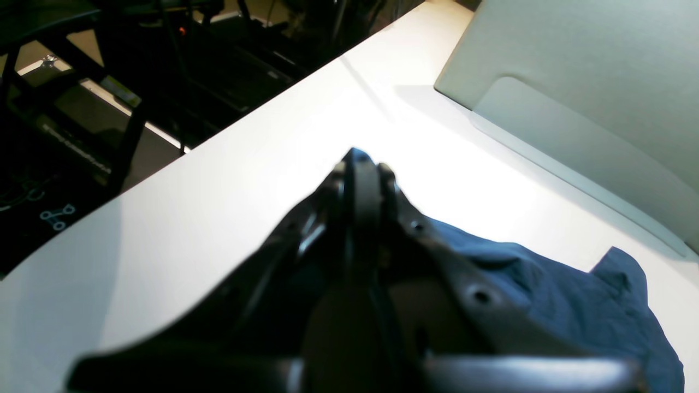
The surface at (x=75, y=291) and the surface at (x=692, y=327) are 773 mm apart.
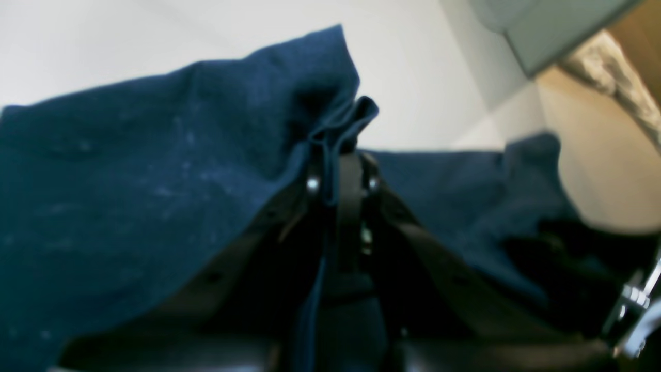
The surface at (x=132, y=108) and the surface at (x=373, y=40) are 243 mm apart.
